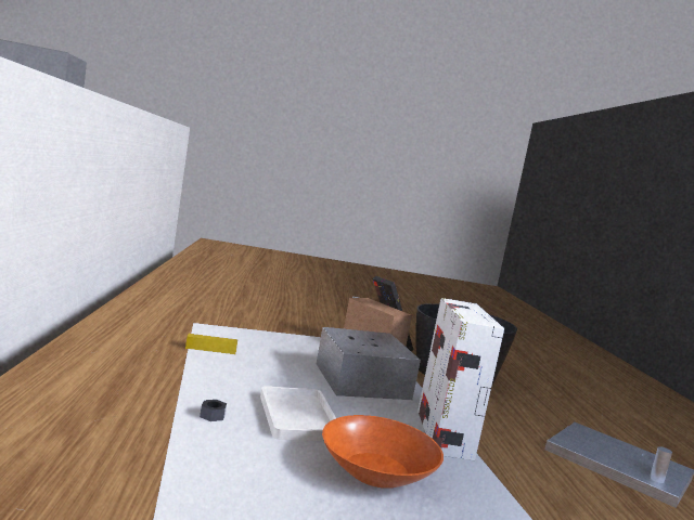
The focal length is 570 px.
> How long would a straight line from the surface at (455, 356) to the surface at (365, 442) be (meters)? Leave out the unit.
0.133
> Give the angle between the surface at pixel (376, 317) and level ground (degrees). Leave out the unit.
90
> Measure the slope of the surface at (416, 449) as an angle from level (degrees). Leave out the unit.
45
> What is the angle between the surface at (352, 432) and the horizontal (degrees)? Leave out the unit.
45
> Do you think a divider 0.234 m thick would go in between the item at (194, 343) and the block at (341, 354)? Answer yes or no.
no
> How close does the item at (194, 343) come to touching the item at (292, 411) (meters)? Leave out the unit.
0.143
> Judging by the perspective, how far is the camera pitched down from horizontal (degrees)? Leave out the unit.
8
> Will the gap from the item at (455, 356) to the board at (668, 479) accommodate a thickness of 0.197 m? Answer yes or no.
no
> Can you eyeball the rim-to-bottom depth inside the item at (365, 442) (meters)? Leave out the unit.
0.029
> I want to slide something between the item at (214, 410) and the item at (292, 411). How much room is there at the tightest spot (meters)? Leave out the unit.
0.046
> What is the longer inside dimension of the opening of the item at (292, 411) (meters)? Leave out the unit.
0.109
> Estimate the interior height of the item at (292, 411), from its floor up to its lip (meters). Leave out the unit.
0.008
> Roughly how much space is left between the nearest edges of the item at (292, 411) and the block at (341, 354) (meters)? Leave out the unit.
0.031
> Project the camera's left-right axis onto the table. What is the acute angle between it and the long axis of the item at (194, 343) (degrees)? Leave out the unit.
8
